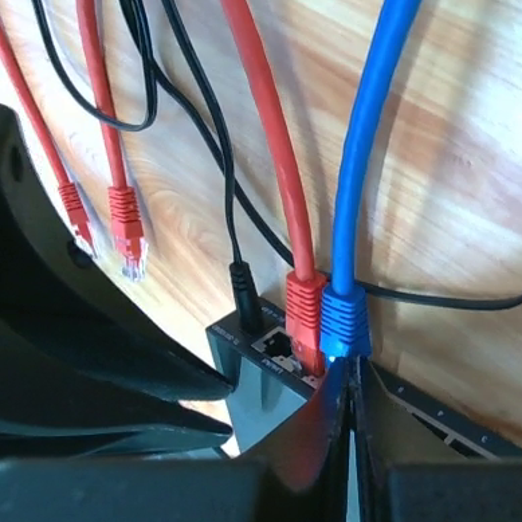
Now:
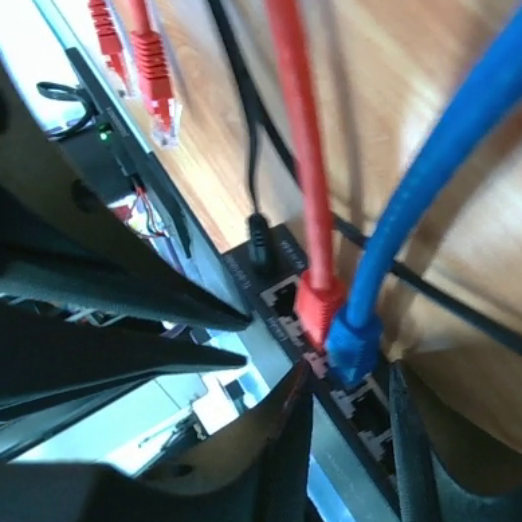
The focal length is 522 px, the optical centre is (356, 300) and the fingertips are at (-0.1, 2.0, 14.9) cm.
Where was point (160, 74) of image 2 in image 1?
[133, 218]
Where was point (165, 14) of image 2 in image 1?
[141, 169]
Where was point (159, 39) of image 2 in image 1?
[132, 191]
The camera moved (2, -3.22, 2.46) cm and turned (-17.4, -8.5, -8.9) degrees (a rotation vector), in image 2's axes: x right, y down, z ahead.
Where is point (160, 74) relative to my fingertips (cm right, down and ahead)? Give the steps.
In image 1: (133, 218)
Lens distortion: small
Corrected for the turn = (133, 218) rotated by (17.4, 8.5, 8.9) degrees = (230, 20)
Shift in x = 230 - 160 = 70 px
Pixels from centre = 230 - 356 = -126 px
Depth = (focal length · move right - pixels from centre · move ahead) / shift = (522 · 2 - (-126) · 2.46) / 70 = (1044 - (-309.96)) / 70 = 1353.96 / 70 = 19.3 cm
Right of the camera ≈ -7.3 cm
Down from the camera ≈ -8.5 cm
From the fingertips = (right, down, depth) - fingertips = (-7.3, -8.5, 19.3) - (-0.1, 2.0, 14.9) = (-7.2, -10.5, 4.4) cm
If I closed now, would that point be between the fingertips? no
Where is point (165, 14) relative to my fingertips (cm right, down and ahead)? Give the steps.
In image 1: (141, 169)
Lens distortion: small
Corrected for the turn = (141, 169) rotated by (17.4, 8.5, 8.9) degrees = (241, -38)
Shift in x = 241 - 165 = 76 px
Pixels from centre = 241 - 356 = -115 px
Depth = (focal length · move right - pixels from centre · move ahead) / shift = (522 · 2 - (-115) · 2.46) / 76 = (1044 - (-282.9)) / 76 = 1326.9 / 76 = 17.5 cm
Right of the camera ≈ -6.5 cm
Down from the camera ≈ -9.8 cm
From the fingertips = (right, down, depth) - fingertips = (-6.5, -9.8, 17.5) - (-0.1, 2.0, 14.9) = (-6.4, -11.8, 2.6) cm
If I closed now, would that point be between the fingertips? no
